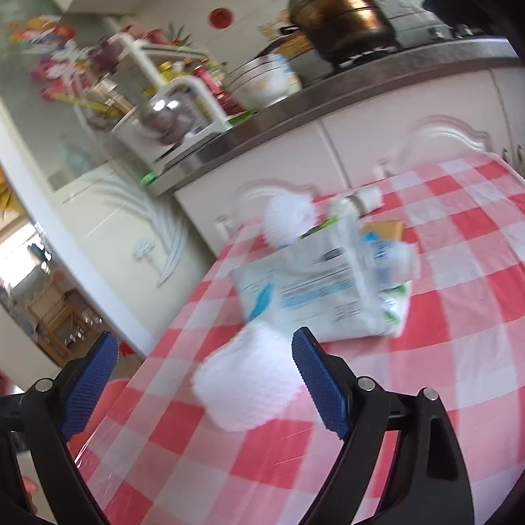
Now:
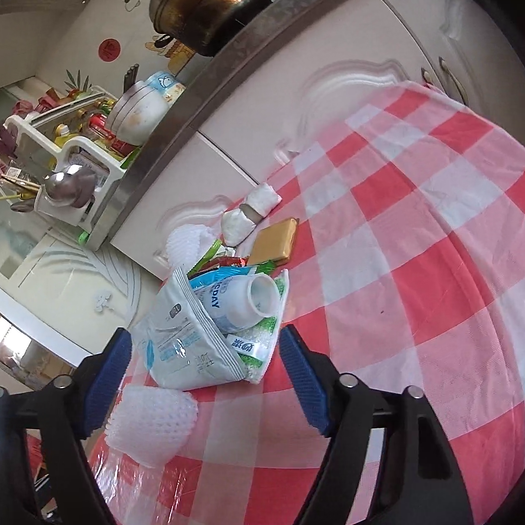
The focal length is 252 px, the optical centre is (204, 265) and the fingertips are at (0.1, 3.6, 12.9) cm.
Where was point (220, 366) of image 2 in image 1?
[364, 317]
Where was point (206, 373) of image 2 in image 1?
[343, 324]
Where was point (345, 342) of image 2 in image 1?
[456, 317]
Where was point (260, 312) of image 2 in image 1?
[412, 274]
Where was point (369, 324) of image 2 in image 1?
[473, 306]
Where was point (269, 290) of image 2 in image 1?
[414, 261]
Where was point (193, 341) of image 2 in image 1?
[342, 289]
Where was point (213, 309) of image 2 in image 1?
[376, 260]
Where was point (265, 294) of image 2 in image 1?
[414, 263]
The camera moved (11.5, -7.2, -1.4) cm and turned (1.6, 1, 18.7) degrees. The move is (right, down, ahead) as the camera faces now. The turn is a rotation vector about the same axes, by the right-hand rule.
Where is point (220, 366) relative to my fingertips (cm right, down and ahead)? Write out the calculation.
Same point in image 1: (364, 317)
Lens distortion: too large to triangulate
Depth ≈ 17.7 cm
Right of the camera ≈ 1.2 cm
Down from the camera ≈ 7.6 cm
From the fingertips = (right, down, depth) - fingertips = (1.2, 7.6, 17.7) - (0.1, 3.6, 12.9) = (1.1, 4.0, 4.8) cm
Between the fingers? no
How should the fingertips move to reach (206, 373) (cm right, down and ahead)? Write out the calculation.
Same point in image 1: (343, 324)
Lens distortion: too large to triangulate
Depth ≈ 18.6 cm
Right of the camera ≈ 0.2 cm
Down from the camera ≈ 8.5 cm
From the fingertips = (right, down, depth) - fingertips = (0.2, 8.5, 18.6) - (0.1, 3.6, 12.9) = (0.1, 4.9, 5.7) cm
Between the fingers? no
